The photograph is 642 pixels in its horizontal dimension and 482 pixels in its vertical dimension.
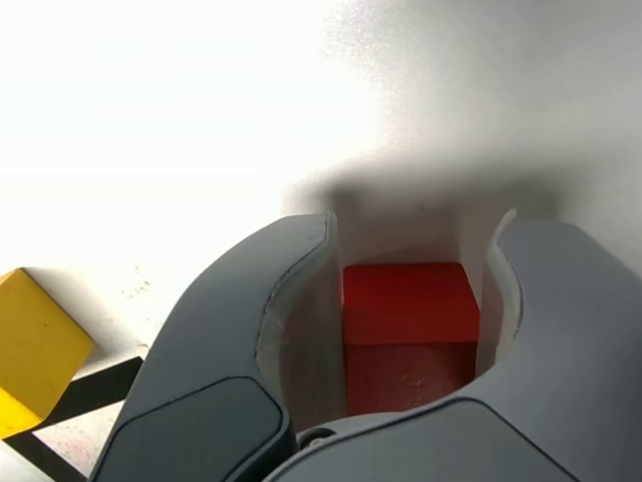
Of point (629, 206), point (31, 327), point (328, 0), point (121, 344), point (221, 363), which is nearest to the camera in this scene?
point (221, 363)

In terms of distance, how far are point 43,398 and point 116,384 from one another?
4.3cm

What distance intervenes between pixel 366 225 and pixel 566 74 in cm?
7.0

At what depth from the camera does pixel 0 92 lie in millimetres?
147

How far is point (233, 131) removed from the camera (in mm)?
148

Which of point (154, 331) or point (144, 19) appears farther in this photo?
point (154, 331)

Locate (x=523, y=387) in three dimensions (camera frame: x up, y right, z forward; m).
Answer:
(-0.019, 0.026, 0.062)

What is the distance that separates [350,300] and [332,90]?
0.059m

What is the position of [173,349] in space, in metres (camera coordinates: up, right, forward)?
(-0.018, -0.025, 0.083)

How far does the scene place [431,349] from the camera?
121 millimetres

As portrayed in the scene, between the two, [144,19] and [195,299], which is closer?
[195,299]

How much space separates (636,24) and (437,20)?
5.0 cm

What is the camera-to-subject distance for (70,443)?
0.232 metres

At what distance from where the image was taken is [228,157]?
0.498ft

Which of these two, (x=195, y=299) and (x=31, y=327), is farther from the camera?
(x=31, y=327)

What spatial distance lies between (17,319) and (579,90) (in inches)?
7.45

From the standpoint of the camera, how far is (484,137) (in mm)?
142

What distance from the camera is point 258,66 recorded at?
0.451 feet

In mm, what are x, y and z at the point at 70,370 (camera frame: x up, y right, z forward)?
(-47, -91, 180)

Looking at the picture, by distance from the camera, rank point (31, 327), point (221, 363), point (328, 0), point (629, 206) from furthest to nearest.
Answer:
point (31, 327) → point (629, 206) → point (328, 0) → point (221, 363)

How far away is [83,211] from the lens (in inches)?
6.53

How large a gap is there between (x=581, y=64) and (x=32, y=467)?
11.38 inches

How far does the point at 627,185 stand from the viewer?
146 mm
